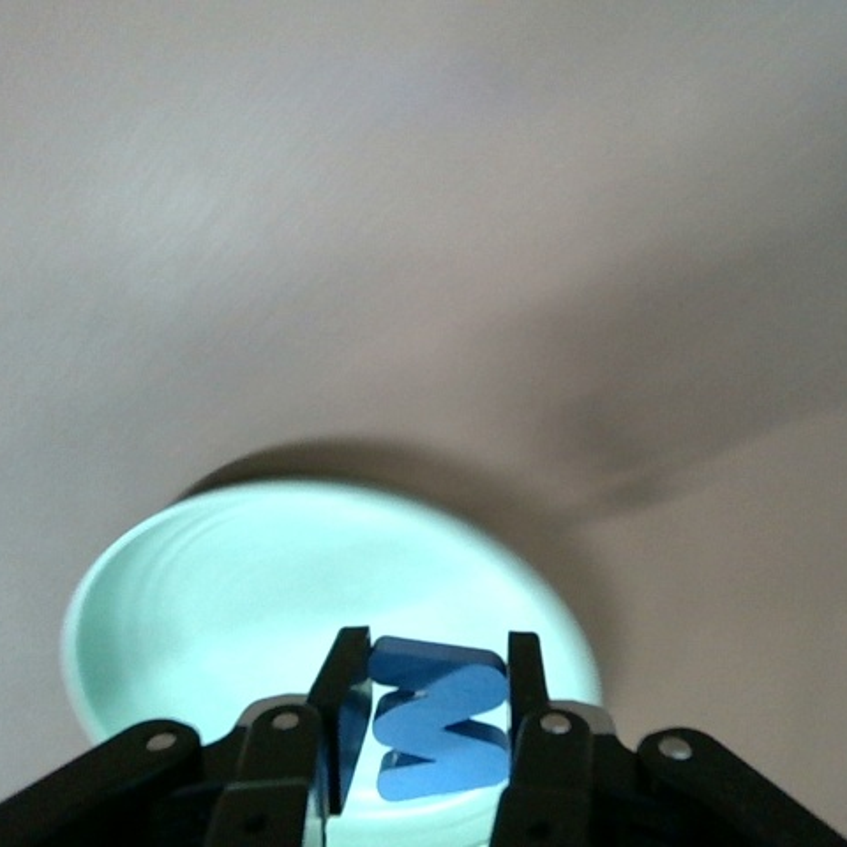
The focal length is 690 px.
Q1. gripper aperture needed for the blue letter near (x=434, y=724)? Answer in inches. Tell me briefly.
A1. Something like 1.0 inches.

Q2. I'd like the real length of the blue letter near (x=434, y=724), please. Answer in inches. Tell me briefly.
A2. around 1.4 inches

